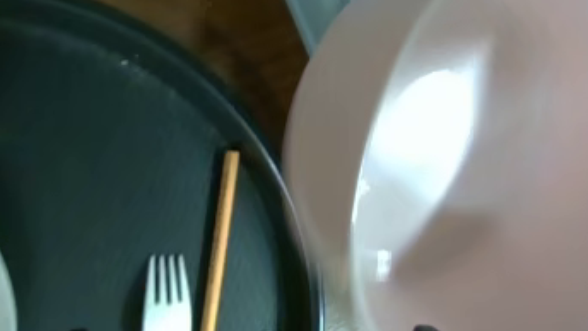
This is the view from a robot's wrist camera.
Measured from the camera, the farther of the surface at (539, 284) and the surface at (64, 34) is the surface at (64, 34).
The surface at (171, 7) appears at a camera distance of 29.0 centimeters.
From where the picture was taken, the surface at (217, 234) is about 30.4 centimeters away.
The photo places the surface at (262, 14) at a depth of 31.7 centimeters.
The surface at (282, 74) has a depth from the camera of 32.6 centimeters.
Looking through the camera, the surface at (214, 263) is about 30.4 centimeters away.
